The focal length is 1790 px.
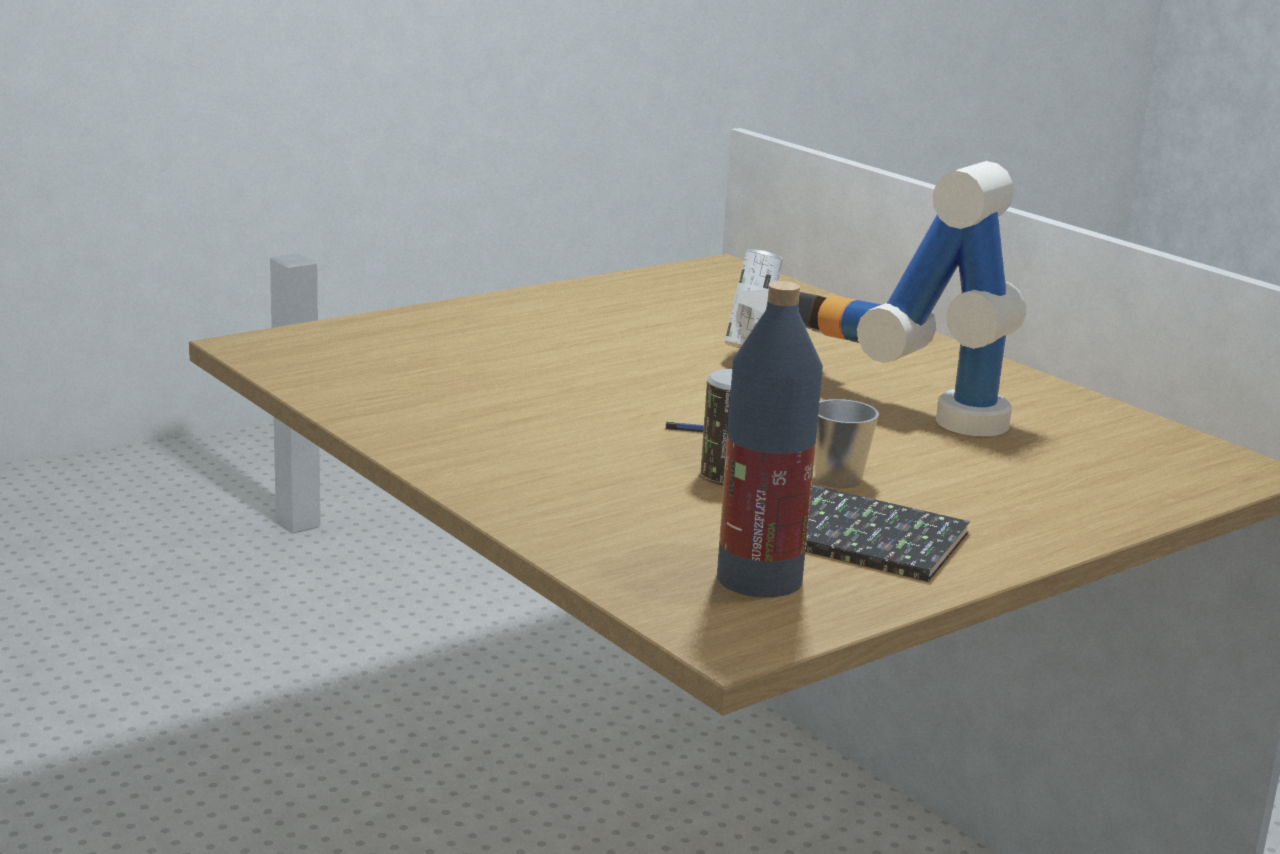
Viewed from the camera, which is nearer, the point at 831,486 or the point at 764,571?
the point at 764,571

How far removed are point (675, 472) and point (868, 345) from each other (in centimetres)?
34.0

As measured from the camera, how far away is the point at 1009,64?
5114mm

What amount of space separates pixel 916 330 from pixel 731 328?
0.29 metres

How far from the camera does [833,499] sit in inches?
78.53

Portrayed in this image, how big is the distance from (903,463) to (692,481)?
0.887 ft

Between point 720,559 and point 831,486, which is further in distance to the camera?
point 831,486

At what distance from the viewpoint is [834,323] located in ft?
7.57

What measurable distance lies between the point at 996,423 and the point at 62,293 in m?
2.39

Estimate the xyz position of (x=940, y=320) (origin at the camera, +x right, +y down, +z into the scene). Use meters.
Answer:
(0.442, -0.156, 2.629)

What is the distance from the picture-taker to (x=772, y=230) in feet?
9.47

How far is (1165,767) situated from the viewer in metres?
2.45

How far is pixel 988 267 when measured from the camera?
7.167ft

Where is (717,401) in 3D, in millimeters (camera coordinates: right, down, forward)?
(87, -29, 2017)

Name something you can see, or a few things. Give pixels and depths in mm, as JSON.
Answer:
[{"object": "can", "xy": [751, 279], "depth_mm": 2416}, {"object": "book", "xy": [881, 534], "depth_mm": 1912}]

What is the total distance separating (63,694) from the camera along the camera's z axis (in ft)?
9.96

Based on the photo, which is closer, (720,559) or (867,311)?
(720,559)

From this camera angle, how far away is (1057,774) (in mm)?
2608
